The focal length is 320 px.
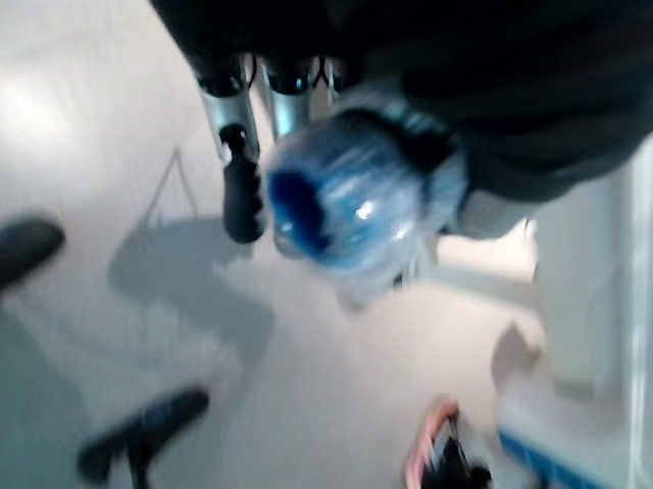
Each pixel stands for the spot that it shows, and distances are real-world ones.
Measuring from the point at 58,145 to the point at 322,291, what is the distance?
49.3 centimetres

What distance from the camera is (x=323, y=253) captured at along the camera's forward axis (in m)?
0.077

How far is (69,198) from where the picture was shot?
0.451 metres

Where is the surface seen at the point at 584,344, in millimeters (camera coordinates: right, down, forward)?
(230, 76, 293)

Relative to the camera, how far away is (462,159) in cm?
7.8

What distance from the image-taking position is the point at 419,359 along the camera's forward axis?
0.884m

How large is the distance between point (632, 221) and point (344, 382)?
0.641 metres

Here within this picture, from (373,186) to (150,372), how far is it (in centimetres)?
58.1

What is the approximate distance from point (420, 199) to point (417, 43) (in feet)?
0.110

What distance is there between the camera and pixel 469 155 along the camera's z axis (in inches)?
3.03

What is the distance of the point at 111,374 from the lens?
1.623 ft

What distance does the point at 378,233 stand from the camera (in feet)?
0.252

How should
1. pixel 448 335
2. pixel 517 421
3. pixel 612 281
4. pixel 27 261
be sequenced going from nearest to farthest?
pixel 612 281 → pixel 517 421 → pixel 27 261 → pixel 448 335

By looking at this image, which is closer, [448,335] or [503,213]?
[503,213]

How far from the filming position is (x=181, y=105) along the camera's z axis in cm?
51.1

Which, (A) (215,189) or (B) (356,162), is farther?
(A) (215,189)

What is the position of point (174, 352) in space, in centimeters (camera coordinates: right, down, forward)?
(-26.7, 15.4, 54.2)

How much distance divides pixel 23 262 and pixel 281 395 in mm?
469

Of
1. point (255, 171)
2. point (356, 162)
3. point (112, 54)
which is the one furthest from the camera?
point (112, 54)

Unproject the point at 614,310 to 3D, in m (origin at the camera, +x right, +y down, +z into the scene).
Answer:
(0.225, 0.038, 0.255)

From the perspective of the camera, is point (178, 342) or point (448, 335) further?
point (448, 335)

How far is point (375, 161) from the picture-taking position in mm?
73

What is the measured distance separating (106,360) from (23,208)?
0.240 m
